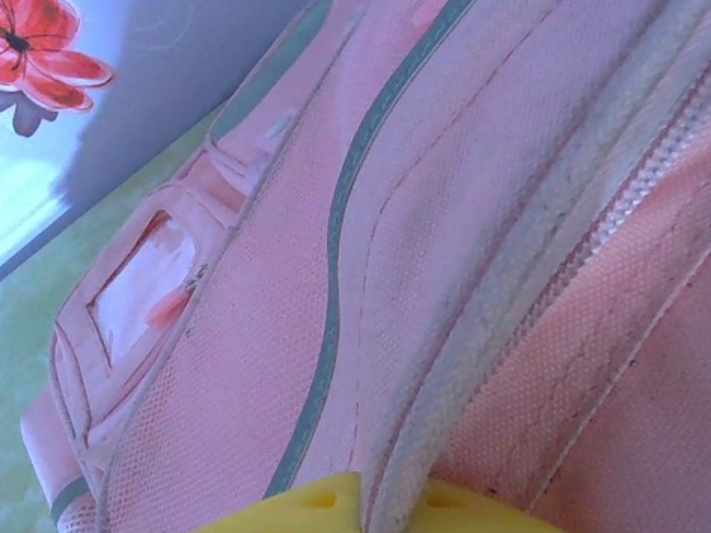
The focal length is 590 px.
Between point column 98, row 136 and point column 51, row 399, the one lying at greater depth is point column 98, row 136.
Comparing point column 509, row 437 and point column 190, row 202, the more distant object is point column 190, row 202.
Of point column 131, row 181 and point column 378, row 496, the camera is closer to point column 378, row 496.
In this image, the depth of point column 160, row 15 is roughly 15 inches.
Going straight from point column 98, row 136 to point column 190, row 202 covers 5 inches.
